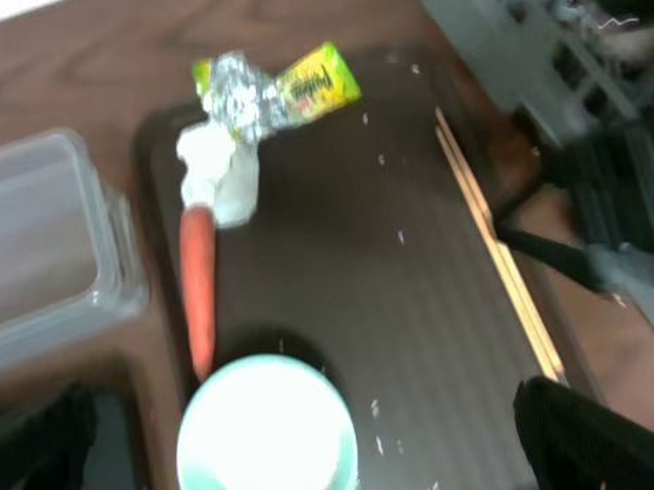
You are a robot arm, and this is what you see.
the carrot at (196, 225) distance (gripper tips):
11 inches
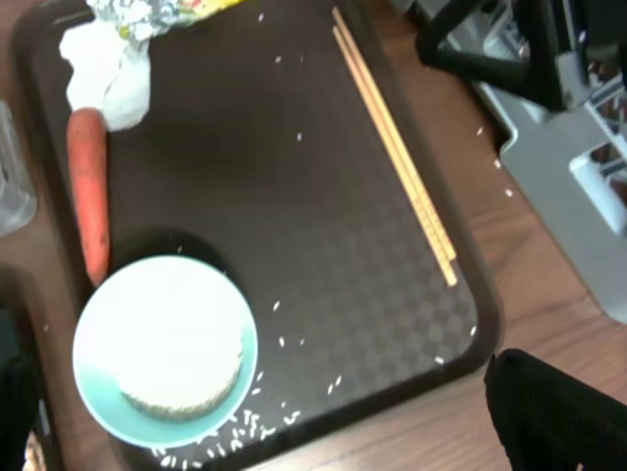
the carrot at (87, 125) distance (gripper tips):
13 inches
